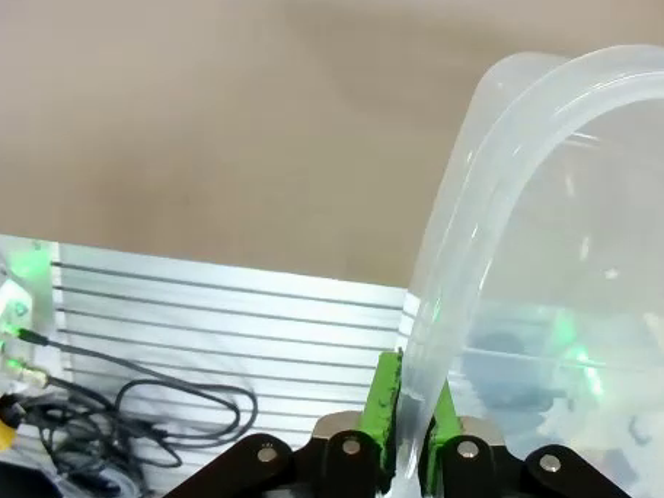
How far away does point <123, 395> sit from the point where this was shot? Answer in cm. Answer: 61.0 cm
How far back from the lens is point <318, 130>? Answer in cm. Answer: 34.0 cm
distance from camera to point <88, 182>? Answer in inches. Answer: 13.4 in
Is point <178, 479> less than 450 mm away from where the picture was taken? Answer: no
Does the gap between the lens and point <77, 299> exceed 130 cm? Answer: no
